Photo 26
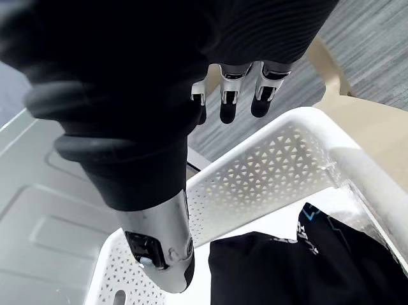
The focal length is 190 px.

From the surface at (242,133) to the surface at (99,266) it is 919 mm.
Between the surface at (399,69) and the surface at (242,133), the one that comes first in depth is the surface at (399,69).
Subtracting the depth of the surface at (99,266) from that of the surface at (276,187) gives -63 mm.
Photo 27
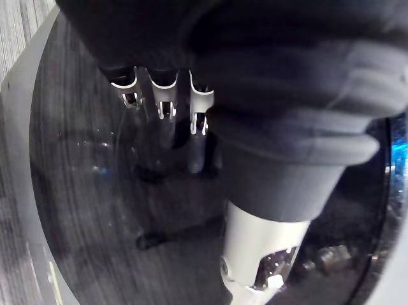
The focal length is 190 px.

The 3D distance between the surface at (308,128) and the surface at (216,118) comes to 31 mm.
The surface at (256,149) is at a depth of 66 mm.
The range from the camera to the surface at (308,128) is 58 mm.
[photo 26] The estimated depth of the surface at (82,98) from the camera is 45 mm.
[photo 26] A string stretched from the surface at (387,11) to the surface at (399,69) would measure 334 mm.
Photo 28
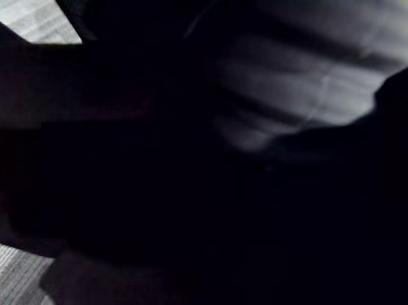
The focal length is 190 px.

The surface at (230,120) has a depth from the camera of 70 mm.
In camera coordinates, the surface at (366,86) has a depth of 60 mm.
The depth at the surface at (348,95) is 63 mm.
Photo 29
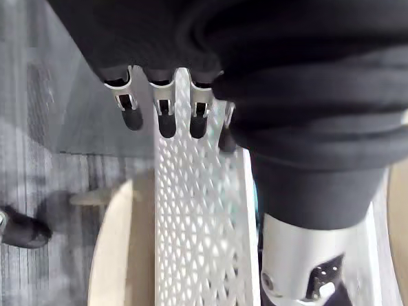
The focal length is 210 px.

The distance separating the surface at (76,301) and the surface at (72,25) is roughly 669 mm.
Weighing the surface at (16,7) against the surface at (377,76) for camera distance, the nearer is the surface at (377,76).
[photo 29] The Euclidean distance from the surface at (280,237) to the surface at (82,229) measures 612 mm.
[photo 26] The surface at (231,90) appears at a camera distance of 168 mm.
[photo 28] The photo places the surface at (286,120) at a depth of 63 mm.
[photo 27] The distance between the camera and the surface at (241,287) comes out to 90 mm.
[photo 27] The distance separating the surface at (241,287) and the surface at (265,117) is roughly 79 mm.
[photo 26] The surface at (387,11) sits 751 mm from the camera.
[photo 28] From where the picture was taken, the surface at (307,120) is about 62 mm away.
